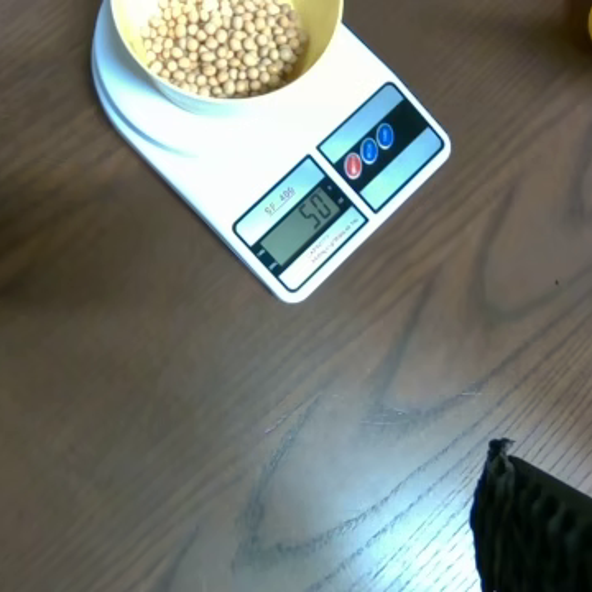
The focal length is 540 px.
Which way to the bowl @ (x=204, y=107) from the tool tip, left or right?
The answer is left.
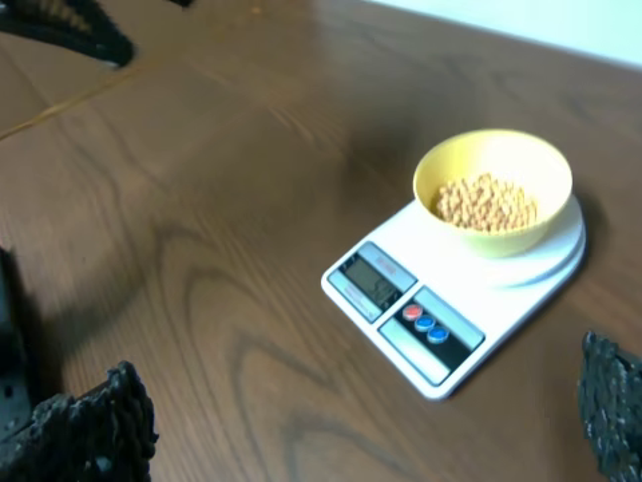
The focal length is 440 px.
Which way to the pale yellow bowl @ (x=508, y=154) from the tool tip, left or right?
The answer is right.
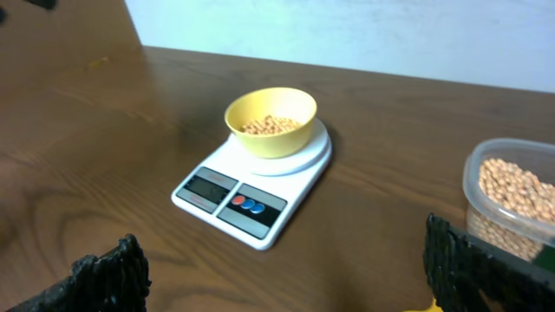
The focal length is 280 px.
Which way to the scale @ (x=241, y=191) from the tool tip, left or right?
The answer is left.
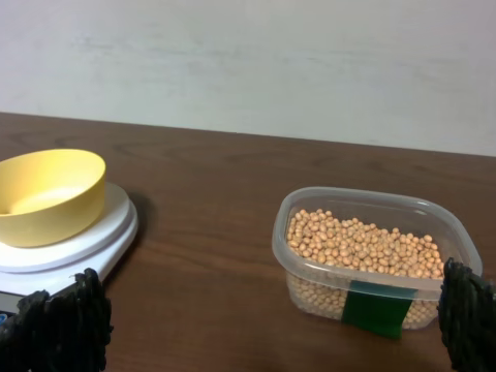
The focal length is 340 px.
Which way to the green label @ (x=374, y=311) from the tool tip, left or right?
The answer is right.
